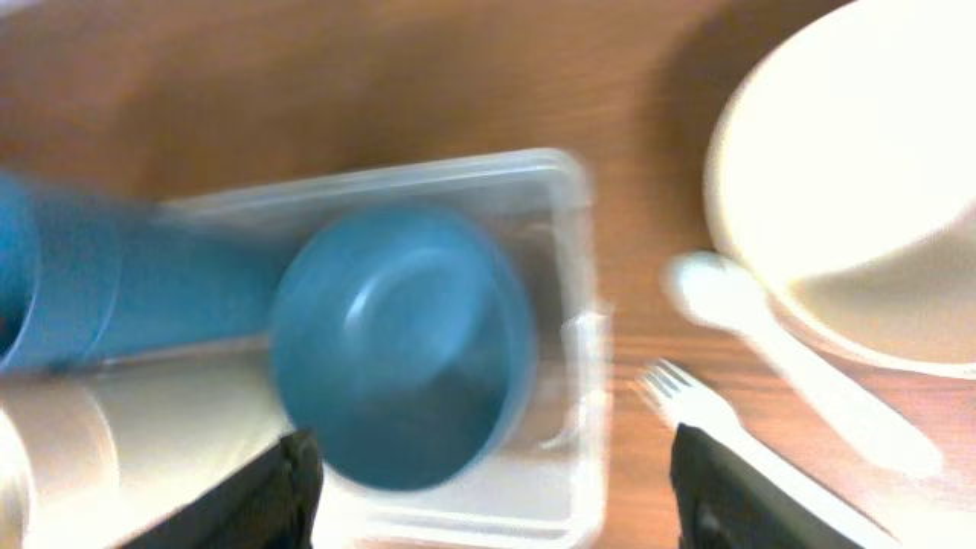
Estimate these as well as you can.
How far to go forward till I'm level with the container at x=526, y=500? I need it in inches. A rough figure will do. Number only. 6
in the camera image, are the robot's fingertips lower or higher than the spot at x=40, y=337 lower
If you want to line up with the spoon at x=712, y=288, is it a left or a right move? right
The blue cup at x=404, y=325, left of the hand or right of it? left
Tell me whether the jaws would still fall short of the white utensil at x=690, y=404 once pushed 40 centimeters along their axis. no
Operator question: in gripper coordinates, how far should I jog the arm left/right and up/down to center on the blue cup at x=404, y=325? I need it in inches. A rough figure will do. left 2; down 4
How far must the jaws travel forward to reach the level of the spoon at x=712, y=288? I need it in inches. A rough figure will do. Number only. 8
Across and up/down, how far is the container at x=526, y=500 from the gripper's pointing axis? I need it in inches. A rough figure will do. right 1; down 8
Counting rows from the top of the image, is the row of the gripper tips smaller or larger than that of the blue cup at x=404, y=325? larger
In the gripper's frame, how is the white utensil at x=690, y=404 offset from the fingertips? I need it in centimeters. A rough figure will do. right 12; down 12; forward 16
